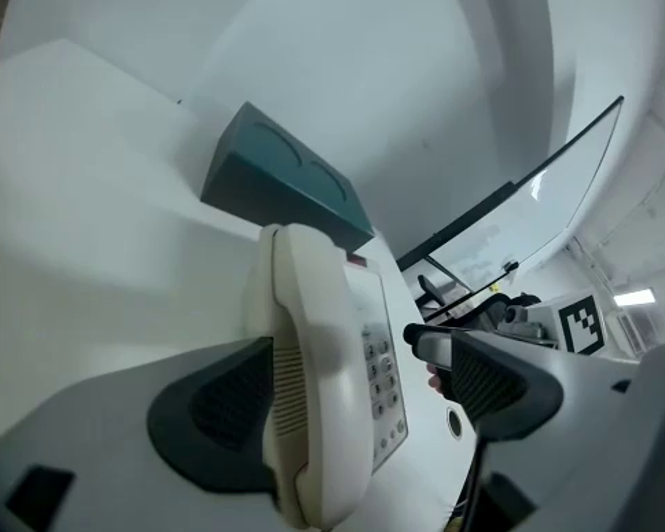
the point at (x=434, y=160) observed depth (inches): 24
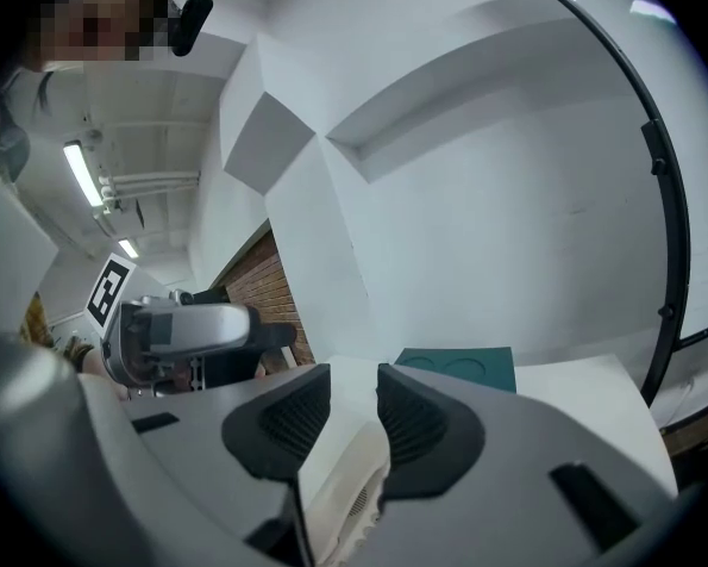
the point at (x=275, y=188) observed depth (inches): 24
